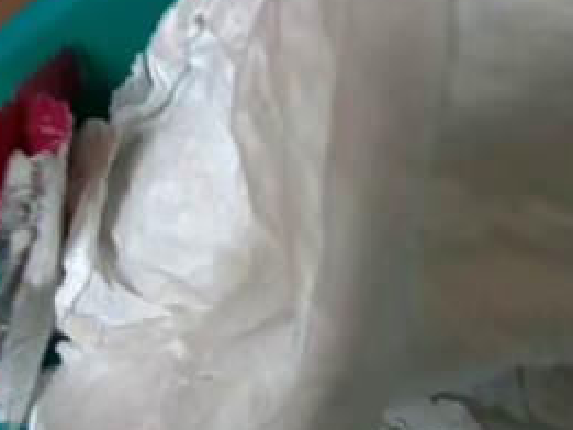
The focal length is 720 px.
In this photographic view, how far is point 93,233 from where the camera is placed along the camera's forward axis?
106 mm

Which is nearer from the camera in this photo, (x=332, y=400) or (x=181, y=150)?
(x=332, y=400)

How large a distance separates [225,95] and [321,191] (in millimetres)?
25

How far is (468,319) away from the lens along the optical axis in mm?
79

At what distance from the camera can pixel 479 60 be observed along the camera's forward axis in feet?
0.24

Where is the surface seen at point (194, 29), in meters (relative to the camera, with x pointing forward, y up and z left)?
(0.100, 0.025, 0.012)

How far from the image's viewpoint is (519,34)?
73 mm

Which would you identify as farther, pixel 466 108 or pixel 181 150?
pixel 181 150

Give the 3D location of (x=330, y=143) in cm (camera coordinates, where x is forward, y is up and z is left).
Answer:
(7.8, 0.8, -0.5)

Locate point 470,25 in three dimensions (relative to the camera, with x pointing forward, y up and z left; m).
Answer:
(0.073, 0.020, -0.019)

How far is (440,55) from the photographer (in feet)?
0.24

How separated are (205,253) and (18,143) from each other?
2.8cm

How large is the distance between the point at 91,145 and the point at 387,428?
59 millimetres

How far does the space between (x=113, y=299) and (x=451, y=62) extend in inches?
2.30

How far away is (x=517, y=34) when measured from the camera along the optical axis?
0.07 metres

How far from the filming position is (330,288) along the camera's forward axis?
0.257ft

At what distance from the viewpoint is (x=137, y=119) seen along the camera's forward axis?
10.5 centimetres

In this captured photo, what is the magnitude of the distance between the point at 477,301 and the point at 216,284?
1.34 inches

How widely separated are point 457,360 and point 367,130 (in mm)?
29

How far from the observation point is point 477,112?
7.5 centimetres

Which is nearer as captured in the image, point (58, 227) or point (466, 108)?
point (466, 108)
